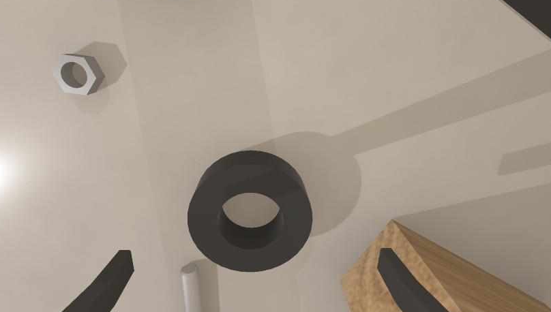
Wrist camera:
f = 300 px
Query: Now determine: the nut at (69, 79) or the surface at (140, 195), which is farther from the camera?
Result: The surface at (140, 195).
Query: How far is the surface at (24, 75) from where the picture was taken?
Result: About 13.4 cm.
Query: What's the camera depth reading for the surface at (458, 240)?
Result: About 17.9 cm.
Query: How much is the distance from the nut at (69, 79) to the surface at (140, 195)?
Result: About 6.5 cm.
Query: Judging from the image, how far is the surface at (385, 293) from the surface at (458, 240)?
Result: About 6.5 cm.
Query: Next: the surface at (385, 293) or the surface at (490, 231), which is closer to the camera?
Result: The surface at (385, 293).
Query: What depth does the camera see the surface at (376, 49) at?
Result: About 13.9 cm.
